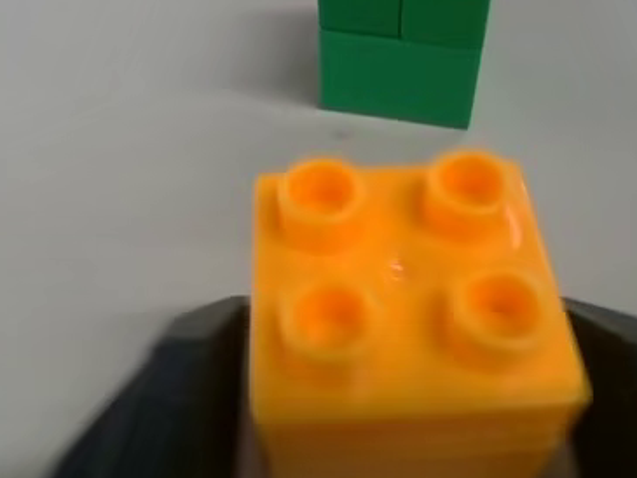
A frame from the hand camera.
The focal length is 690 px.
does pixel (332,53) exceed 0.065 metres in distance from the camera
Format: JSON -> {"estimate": true}
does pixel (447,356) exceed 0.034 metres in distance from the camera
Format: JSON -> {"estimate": true}
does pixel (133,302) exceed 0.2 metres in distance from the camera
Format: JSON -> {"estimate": false}
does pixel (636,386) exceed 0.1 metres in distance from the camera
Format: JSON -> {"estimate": false}
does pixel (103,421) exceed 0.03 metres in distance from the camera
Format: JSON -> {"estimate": true}
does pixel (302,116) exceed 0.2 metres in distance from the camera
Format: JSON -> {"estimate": false}
